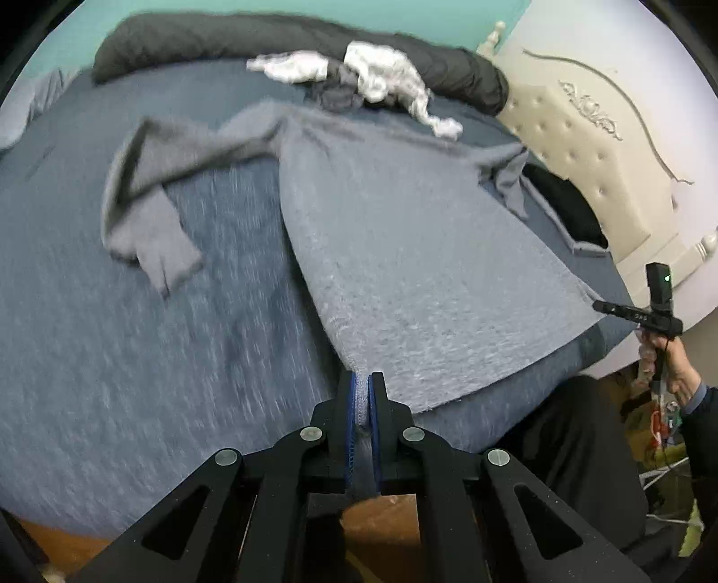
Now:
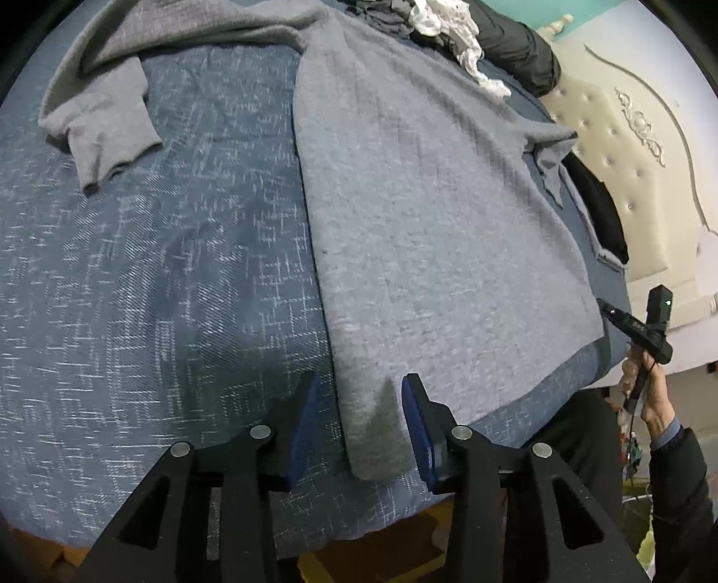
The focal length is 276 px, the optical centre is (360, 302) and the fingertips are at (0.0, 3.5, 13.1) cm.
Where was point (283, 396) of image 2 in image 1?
[325, 400]
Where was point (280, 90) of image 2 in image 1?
[271, 203]
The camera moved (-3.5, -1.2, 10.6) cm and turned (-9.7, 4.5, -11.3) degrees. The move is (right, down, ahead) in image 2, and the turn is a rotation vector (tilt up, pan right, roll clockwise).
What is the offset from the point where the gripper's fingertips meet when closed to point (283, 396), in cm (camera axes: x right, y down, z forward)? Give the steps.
In image 1: (325, 400)
Lens distortion: small
Without the rotation = (325, 400) rotated by (9.7, -4.5, 11.3) degrees = (291, 341)
Disparity in y = 341 - 396 = -55 px
Pixels from centre = 341 - 302 = 39 px
Depth = (focal length * move down - pixels from centre * move ahead) / disparity = (276 * (-1.2) - 39 * 10.6) / (-55) = (-331.2 - 413.4) / (-55) = -744.6 / (-55) = 13.5 cm
Right of the camera ≈ -4.0 cm
Down from the camera ≈ 4.9 cm
Offset = (right, down, depth) - fingertips = (-4.0, 4.9, 13.5) - (0.0, 3.5, 13.1) = (-4.0, 1.4, 0.4) cm
Would closing now pinch that exact spot? maybe
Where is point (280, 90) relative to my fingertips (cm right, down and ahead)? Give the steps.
In image 1: (271, 203)
Lens distortion: too large to triangulate
Depth ≈ 19.1 cm
Right of the camera ≈ -7.4 cm
Down from the camera ≈ -19.7 cm
Offset = (right, down, depth) - fingertips = (-7.4, -19.7, 19.1) - (0.0, 3.5, 13.1) = (-7.4, -23.2, 6.0) cm
Would closing now pinch that exact spot? no
